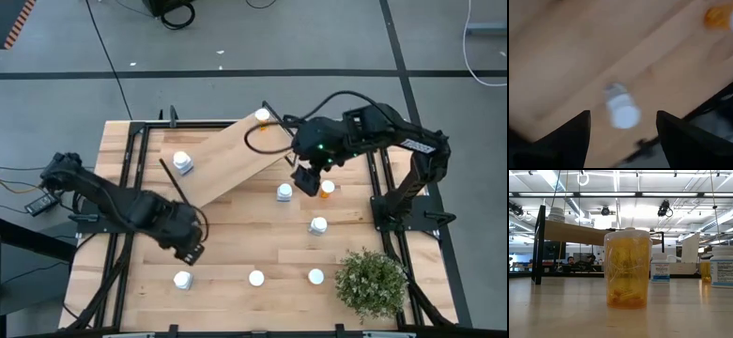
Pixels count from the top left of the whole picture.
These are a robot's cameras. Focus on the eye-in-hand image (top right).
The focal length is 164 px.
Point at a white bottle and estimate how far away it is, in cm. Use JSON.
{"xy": [620, 106], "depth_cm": 24.1}
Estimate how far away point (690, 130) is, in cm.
7.5
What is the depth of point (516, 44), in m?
0.258
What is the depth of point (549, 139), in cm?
6.5
